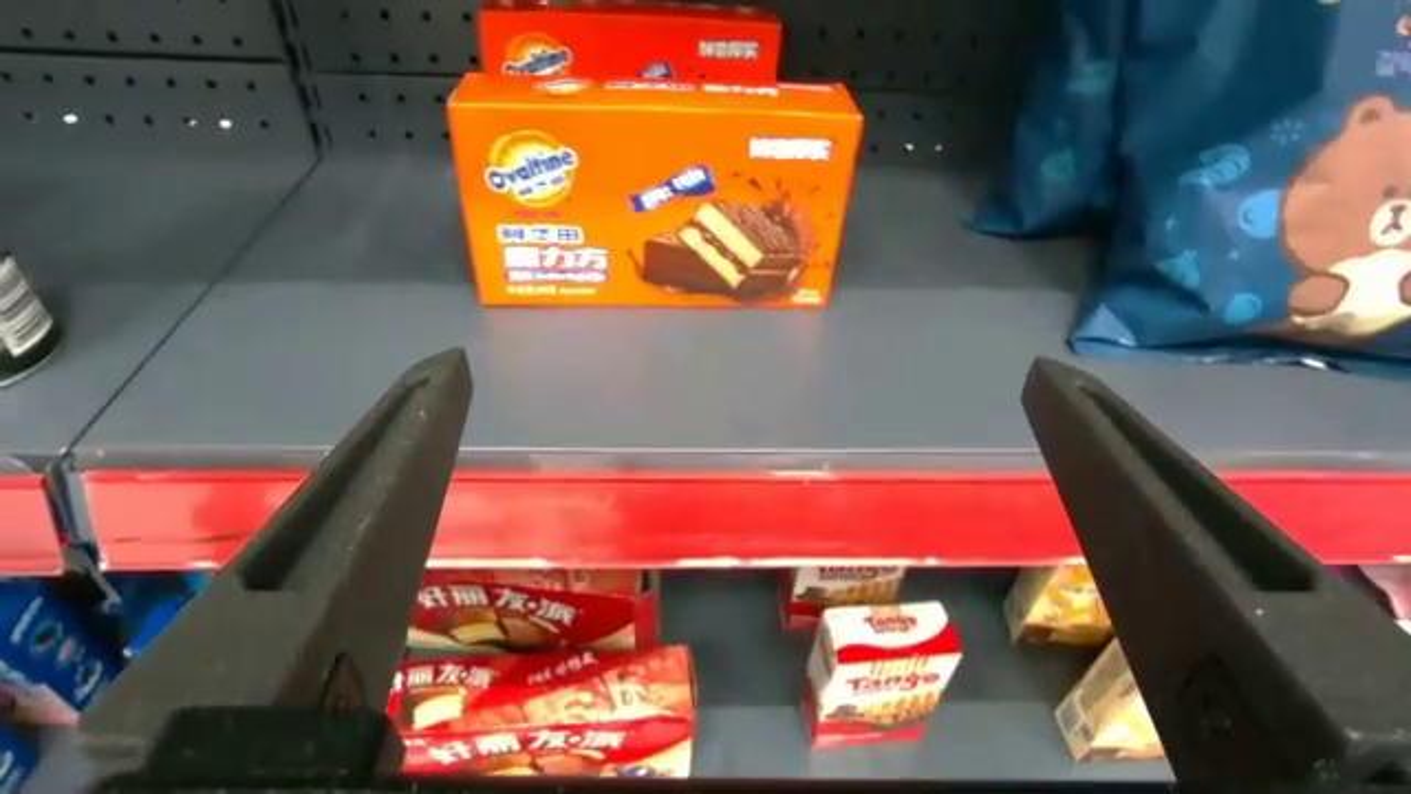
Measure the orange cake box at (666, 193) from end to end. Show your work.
Physical span ≈ 16.8 cm
Edge pixels: (459, 189), (845, 198)
Span in the image = √((845 − 459)² + (198 − 189)²) = 386 px
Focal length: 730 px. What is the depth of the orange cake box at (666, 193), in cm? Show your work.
Distance = focal length × physical span ÷ span in the image = 730 × 16.8 ÷ 386 = 31.8 cm
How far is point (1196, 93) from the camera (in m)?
0.335
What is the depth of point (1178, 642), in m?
0.085
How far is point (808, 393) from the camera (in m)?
0.320
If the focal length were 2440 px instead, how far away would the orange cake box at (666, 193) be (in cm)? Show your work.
Distance = focal length × physical span ÷ span in the image = 2440 × 16.8 ÷ 386 = 106.2 cm
